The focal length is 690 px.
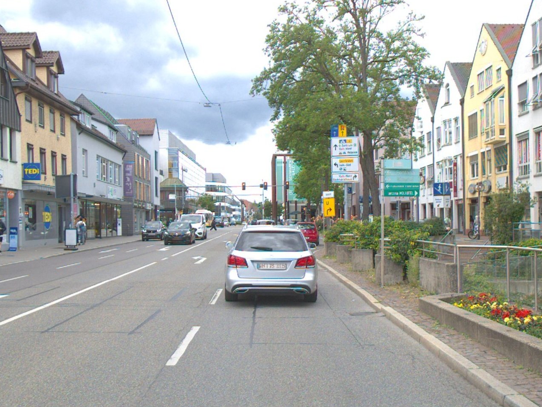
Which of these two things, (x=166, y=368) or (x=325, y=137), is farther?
(x=325, y=137)

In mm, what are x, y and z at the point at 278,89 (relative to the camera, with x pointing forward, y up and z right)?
(40627, 6397, 427)

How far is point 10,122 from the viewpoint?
36.7 metres

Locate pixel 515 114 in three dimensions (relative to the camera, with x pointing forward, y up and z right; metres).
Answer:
(48.95, 6.11, 17.48)

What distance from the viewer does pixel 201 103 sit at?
1924 inches

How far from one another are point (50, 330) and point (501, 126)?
1821 inches

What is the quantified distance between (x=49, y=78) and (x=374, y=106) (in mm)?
21678

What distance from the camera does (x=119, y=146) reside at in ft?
207

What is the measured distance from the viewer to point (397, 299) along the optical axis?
13.3 m

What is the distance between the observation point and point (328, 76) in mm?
42251

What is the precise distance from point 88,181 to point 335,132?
23934 mm

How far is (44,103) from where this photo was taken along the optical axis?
142 feet

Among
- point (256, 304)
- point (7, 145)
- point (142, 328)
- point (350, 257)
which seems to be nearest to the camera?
point (142, 328)

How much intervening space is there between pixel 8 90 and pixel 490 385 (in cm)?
3497

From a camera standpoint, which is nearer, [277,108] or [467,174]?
[277,108]

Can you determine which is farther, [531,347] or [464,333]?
[464,333]

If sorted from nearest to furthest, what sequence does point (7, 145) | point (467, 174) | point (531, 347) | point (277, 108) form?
point (531, 347) → point (7, 145) → point (277, 108) → point (467, 174)

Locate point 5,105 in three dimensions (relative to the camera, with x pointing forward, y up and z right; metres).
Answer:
(36.08, 4.86, -13.78)

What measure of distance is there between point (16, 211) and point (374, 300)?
96.9 feet

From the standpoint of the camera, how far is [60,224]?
48382mm

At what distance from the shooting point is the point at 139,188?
75.5 meters

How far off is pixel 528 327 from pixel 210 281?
10.8 m

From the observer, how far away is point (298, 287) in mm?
12327
